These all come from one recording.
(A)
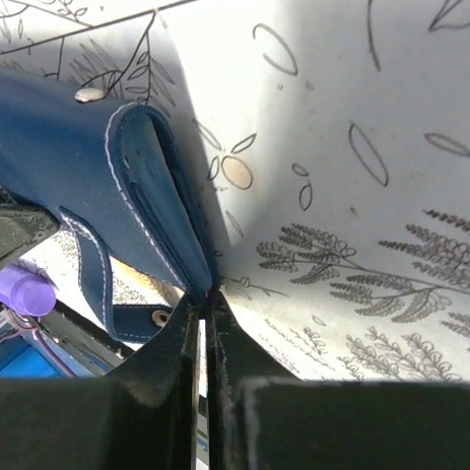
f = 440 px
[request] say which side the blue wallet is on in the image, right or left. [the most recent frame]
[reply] left
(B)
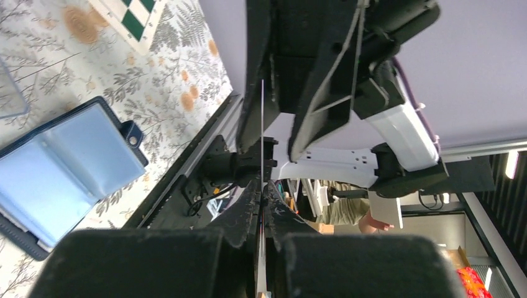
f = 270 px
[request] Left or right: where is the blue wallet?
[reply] left
